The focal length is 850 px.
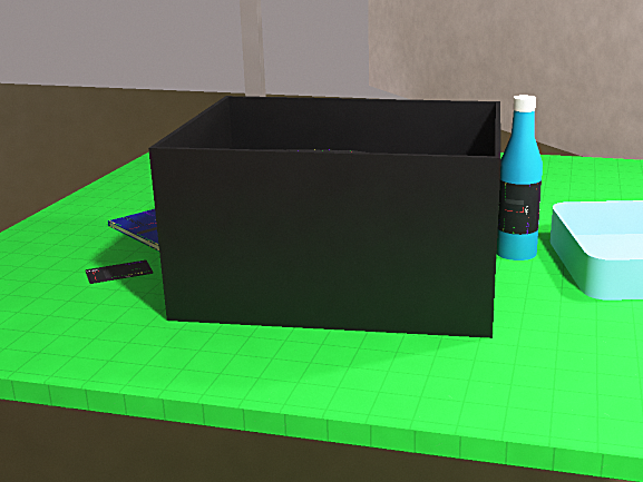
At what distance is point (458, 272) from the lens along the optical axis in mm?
976

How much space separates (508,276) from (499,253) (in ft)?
0.242

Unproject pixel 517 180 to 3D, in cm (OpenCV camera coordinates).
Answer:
(27.3, -8.4, 117.5)

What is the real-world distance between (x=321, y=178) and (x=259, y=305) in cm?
18.2

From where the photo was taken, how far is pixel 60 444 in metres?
2.120

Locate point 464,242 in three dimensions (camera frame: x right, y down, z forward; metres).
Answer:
(0.162, 0.001, 0.961)

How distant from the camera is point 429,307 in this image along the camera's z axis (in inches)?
39.32

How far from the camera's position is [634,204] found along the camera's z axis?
1.276 metres

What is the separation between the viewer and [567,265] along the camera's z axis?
1.177 m

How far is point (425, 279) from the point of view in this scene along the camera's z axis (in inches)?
38.86

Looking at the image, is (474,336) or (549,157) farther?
(549,157)

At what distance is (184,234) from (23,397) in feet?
0.825

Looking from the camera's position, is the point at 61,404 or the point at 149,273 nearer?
the point at 61,404

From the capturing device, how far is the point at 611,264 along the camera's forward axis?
1065mm

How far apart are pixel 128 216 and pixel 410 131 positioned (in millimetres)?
497

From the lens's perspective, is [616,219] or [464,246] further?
[616,219]

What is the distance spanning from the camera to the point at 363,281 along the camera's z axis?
1.003 metres

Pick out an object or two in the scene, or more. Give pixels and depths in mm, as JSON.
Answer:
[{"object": "bottle", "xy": [519, 186], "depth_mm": 1177}, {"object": "card", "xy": [118, 272], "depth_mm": 1222}]
